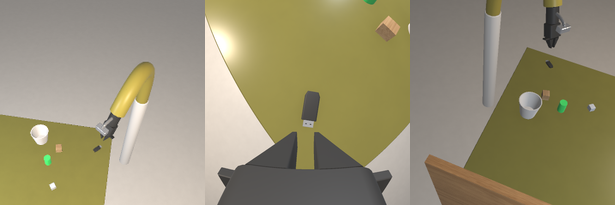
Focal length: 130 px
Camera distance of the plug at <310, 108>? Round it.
By my estimate, the plug at <310, 108> is 7in from the camera.
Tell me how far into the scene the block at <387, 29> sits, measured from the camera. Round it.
The distance from the camera to the block at <387, 29> is 7in.
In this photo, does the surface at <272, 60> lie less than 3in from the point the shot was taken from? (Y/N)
N.
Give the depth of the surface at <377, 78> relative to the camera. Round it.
The range from the camera to the surface at <377, 78> is 8in.
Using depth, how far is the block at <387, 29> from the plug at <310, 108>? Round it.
The Euclidean distance from the block at <387, 29> to the plug at <310, 108> measures 7in.
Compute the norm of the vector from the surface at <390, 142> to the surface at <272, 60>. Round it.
A string stretched from the surface at <390, 142> to the surface at <272, 60> would measure 9in.
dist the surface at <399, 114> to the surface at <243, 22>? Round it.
The straight-line distance between the surface at <399, 114> and the surface at <243, 22> is 12in.
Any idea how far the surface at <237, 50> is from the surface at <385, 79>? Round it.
A string stretched from the surface at <237, 50> to the surface at <385, 79> would measure 10in.
